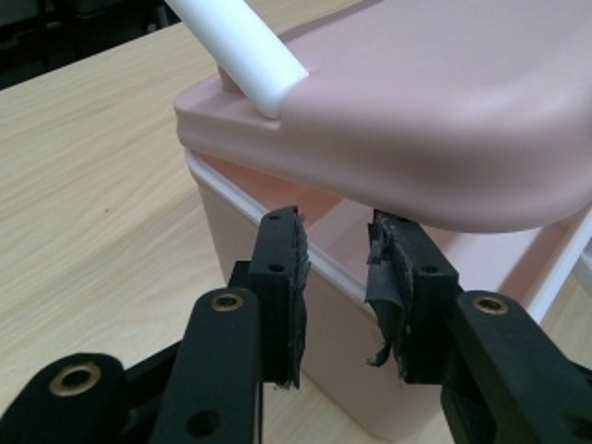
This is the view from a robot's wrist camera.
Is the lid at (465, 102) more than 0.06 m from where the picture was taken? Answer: yes
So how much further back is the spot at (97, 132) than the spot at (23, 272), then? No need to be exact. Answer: 0.11 m
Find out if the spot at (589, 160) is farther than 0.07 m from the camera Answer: yes
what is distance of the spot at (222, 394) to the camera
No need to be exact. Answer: 0.05 m
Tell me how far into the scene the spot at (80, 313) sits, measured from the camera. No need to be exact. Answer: 0.27 m
